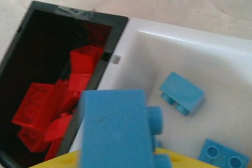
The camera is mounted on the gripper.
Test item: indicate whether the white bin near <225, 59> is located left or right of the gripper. Right, judging by the image.
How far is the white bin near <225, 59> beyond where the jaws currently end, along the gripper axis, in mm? 57mm more.
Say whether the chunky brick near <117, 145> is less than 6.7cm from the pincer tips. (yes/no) yes
